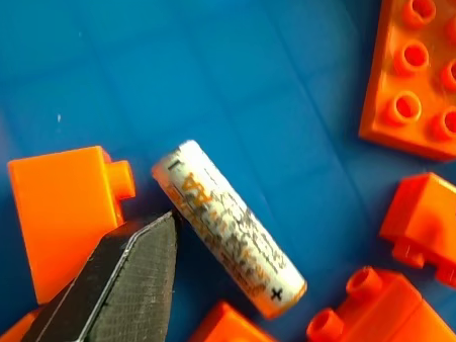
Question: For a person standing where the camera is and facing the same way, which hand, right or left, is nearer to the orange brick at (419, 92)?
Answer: Right

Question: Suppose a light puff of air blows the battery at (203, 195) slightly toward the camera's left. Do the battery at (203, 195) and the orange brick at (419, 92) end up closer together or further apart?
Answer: Further apart

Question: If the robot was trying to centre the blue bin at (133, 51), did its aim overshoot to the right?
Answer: Yes

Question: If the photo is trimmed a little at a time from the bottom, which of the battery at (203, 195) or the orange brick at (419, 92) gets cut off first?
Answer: The battery

